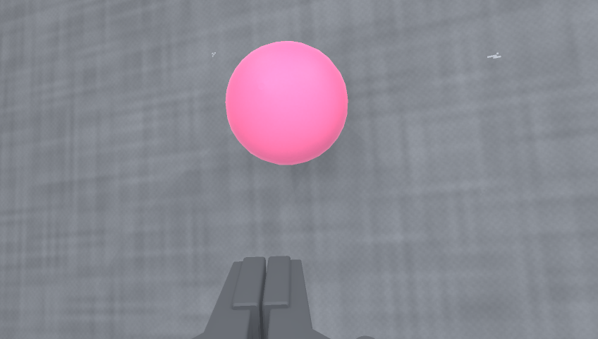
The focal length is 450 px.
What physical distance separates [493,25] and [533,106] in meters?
0.032

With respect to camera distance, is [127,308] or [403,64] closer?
[403,64]

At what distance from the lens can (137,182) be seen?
20.2cm

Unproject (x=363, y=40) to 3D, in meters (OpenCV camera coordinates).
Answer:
(0.025, -0.050, 0.174)

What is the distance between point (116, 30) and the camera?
0.715 feet

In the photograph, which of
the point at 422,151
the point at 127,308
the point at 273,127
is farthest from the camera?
the point at 127,308

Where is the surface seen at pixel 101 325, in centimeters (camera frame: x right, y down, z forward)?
(-8.8, 6.9, 19.9)

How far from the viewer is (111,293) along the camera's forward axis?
0.200 metres

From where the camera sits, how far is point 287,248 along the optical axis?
0.174 metres

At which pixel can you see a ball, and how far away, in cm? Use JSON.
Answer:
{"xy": [286, 102], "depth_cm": 13.7}

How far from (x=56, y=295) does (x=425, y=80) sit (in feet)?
0.624

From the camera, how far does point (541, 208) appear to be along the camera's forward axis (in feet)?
0.479

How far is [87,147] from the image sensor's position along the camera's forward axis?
21.5 cm

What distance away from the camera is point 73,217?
0.698ft

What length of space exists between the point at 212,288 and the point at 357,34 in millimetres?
117

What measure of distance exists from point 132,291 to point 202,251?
0.127ft

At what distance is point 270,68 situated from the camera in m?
0.139

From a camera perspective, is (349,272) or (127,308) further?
(127,308)
